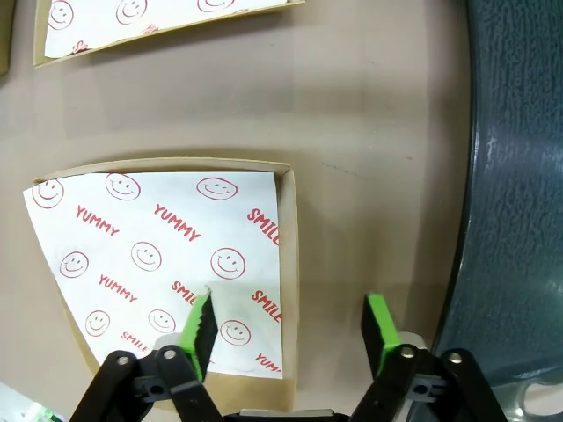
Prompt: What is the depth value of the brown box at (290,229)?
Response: Approximately 0.151 meters

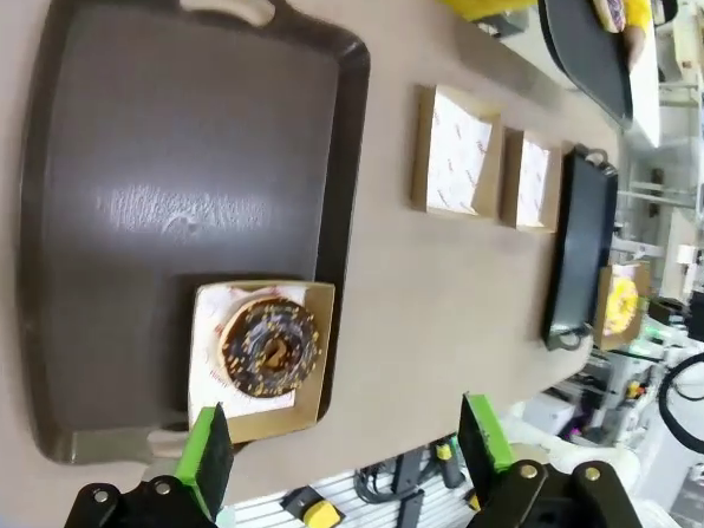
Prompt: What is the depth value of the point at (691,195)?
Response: Approximately 2.981 meters

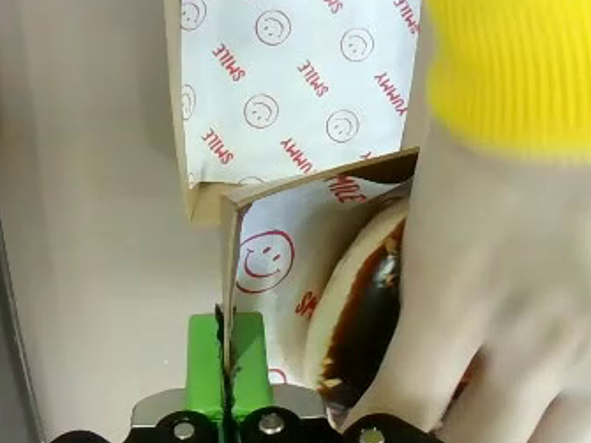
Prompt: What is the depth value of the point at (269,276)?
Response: Approximately 0.149 meters

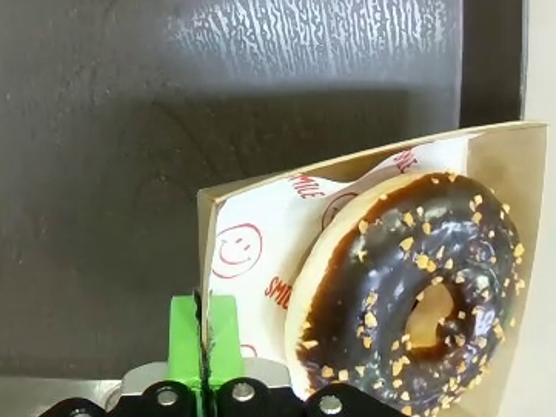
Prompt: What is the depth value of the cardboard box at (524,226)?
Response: Approximately 0.189 meters

